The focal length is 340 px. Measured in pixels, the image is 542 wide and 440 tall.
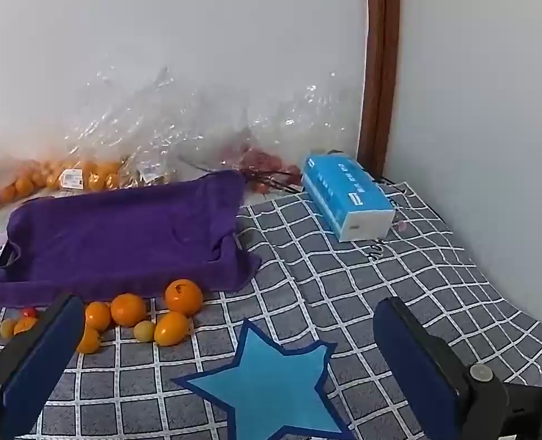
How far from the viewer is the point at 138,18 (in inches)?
20.67

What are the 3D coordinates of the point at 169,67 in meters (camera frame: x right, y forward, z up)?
(-0.193, 0.597, 0.297)

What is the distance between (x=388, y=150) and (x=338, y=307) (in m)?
0.487

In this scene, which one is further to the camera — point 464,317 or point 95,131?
point 95,131

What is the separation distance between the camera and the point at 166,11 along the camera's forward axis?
1.746 feet

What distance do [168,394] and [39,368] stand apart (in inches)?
9.75

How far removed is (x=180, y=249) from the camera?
45.4cm

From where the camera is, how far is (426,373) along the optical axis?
0.079 m

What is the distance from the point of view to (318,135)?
65.2 centimetres

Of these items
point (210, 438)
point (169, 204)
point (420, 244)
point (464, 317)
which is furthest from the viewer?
point (169, 204)

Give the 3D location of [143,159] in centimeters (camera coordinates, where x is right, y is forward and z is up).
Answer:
(-22.3, 56.3, 10.5)

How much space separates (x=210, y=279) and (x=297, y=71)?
484 millimetres

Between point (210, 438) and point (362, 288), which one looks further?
point (362, 288)

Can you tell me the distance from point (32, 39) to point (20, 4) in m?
0.083

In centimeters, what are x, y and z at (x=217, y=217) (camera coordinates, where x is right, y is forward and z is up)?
(-7.5, 47.4, 0.4)

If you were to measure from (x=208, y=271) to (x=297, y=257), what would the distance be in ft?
0.414

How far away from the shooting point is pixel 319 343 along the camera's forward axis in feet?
1.117

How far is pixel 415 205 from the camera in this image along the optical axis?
0.591 m

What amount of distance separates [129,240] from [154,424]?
11.04 inches

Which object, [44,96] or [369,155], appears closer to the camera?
[44,96]

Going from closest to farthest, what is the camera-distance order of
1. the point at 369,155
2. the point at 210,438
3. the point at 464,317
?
the point at 210,438
the point at 464,317
the point at 369,155

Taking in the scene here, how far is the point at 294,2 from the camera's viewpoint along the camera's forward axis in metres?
0.582

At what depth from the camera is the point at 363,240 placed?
19.24 inches
